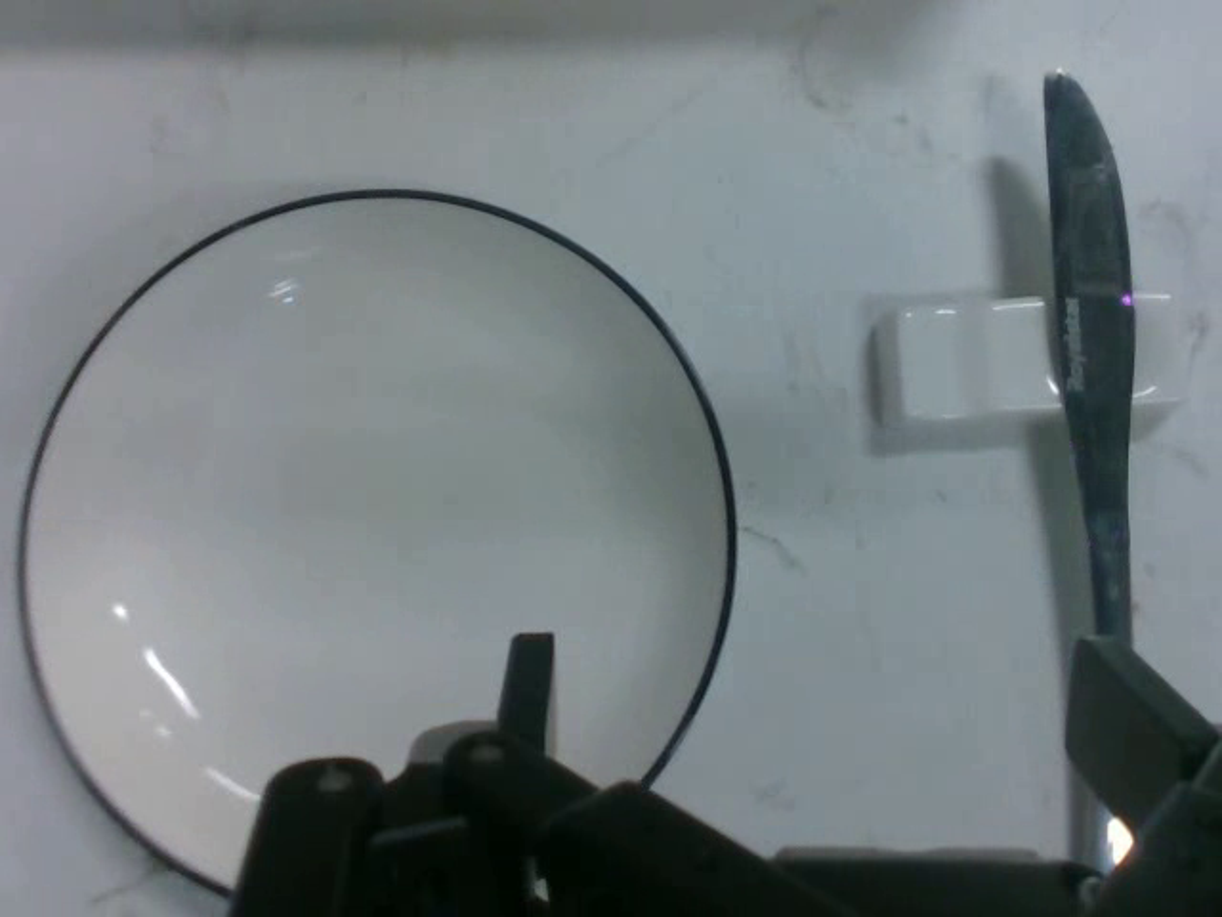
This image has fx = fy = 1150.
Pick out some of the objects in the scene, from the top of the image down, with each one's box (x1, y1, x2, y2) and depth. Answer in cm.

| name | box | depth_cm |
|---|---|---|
| silver table knife | [1044, 73, 1134, 869] | 28.2 |
| white plate | [21, 193, 735, 886] | 30.9 |

